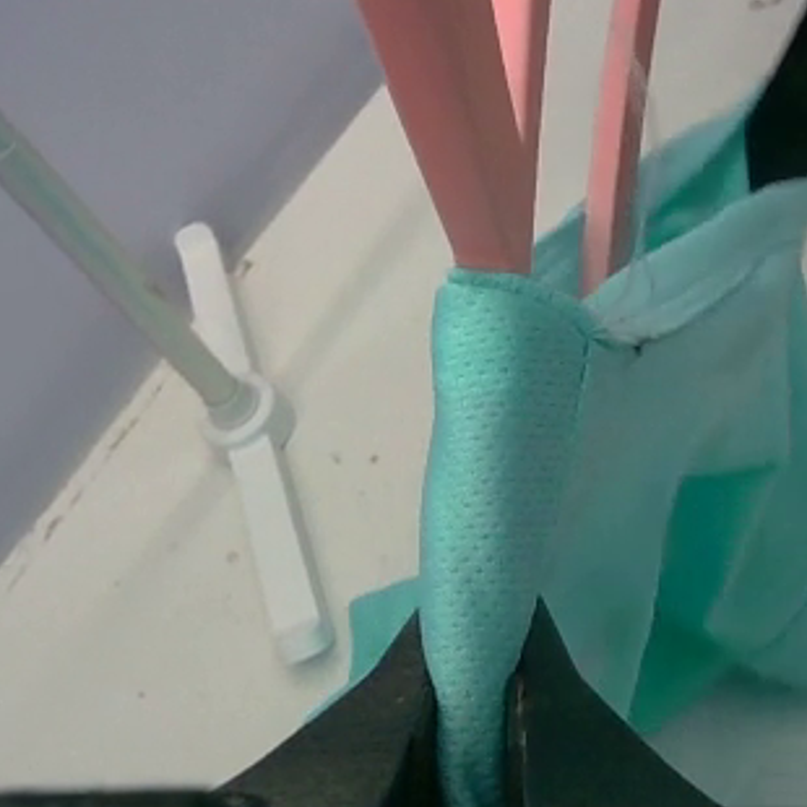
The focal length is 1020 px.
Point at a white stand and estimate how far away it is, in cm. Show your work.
Position in the image: (251, 443)
Edges: (223, 451), (289, 429)
Apparent size = √((289 - 223)² + (451 - 429)²) = 70 px
Actual size ≈ 4.5 cm
Depth = focal length × actual size / apparent size = 1020 × 4.5 / 70 = 65.6 cm
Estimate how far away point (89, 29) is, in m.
0.65
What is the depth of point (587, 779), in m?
0.08
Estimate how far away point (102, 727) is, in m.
0.62
